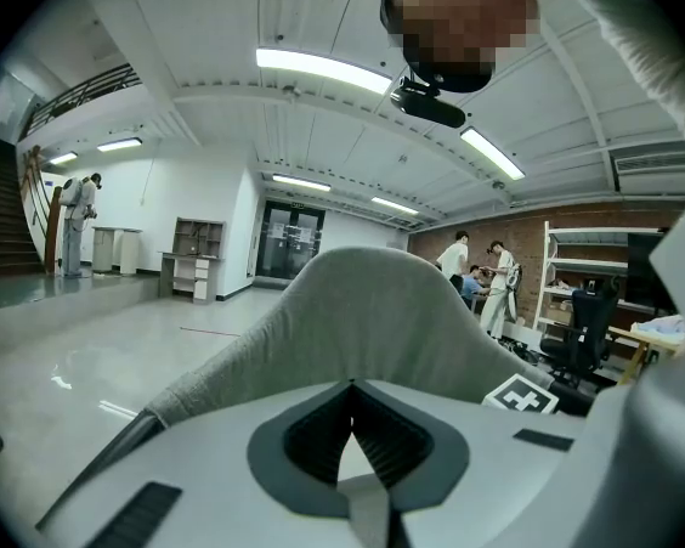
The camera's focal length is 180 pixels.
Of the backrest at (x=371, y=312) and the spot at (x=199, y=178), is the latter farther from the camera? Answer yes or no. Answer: yes
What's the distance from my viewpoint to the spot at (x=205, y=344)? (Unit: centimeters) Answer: 132.2
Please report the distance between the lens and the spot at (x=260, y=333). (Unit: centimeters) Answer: 19.5
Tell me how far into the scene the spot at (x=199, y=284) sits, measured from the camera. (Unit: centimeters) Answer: 234.7
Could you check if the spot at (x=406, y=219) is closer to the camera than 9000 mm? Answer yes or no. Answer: yes
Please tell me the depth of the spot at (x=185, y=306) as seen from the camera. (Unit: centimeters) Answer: 209.5
